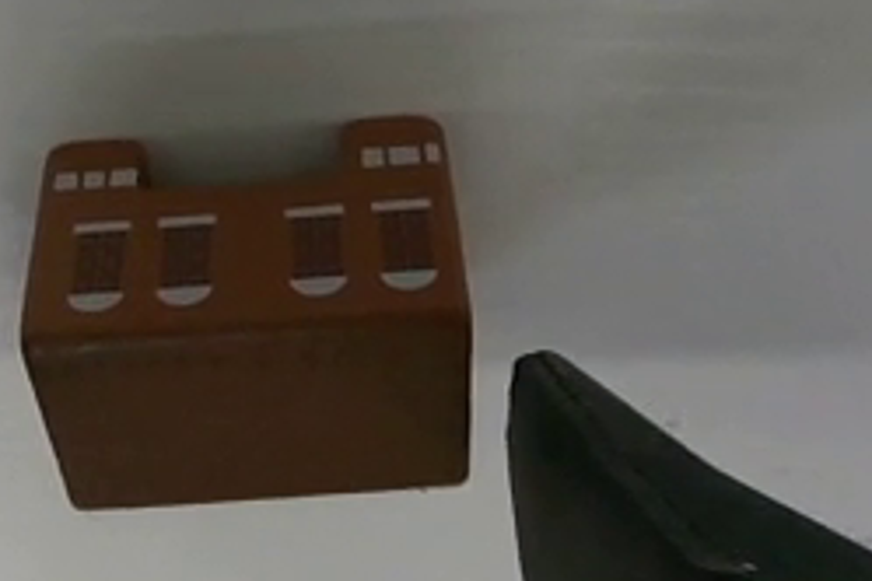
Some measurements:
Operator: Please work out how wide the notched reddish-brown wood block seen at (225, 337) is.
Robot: 4.4 centimeters
